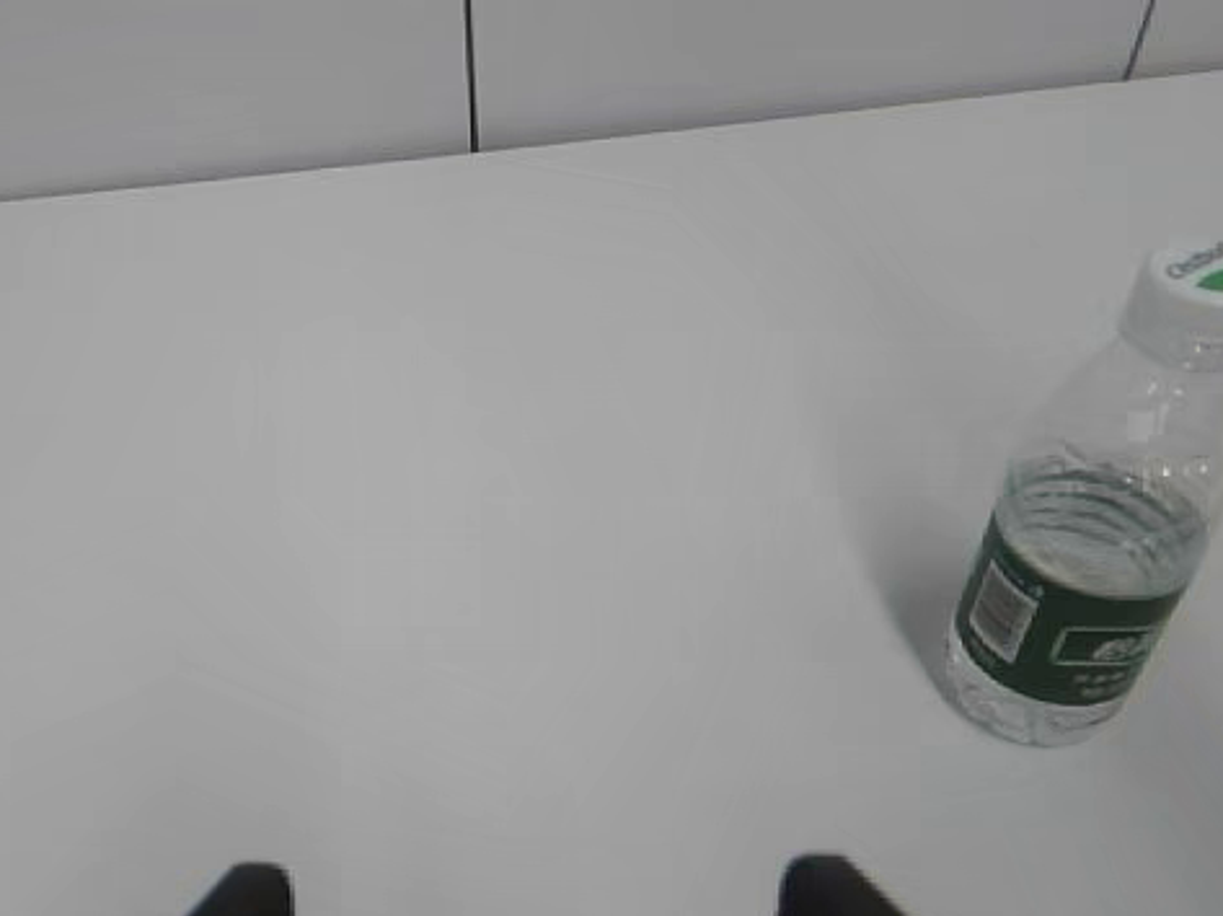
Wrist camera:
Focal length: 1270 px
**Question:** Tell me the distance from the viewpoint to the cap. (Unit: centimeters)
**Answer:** 33.7 cm

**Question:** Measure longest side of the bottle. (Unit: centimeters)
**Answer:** 16.5 cm

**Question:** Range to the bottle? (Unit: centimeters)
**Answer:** 36.6 cm

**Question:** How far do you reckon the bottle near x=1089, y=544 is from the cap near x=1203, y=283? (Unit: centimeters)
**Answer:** 7.5 cm

